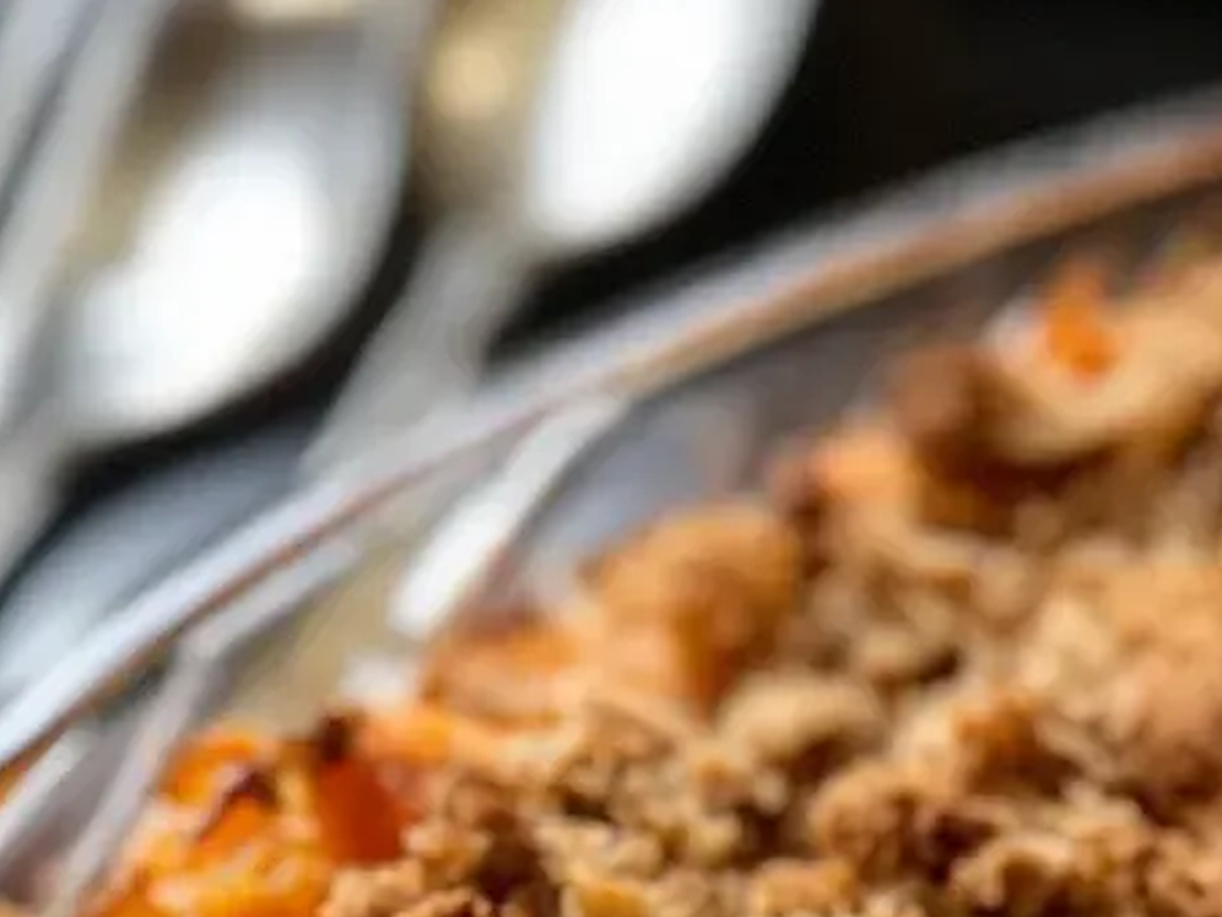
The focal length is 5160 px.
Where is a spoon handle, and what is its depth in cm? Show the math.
Pixel: (428, 339)
Edges: (325, 469), (509, 231)
Size in pixels = sqrt((509 - 325)^2 + (469 - 231)^2) = 301 px
Real size ≈ 2.9 cm
Depth = focal length * real size / size in pixels = 5160 * 2.9 / 301 = 49.7 cm
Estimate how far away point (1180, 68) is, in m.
0.562
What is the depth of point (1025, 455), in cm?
41.0
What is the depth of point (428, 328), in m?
0.496
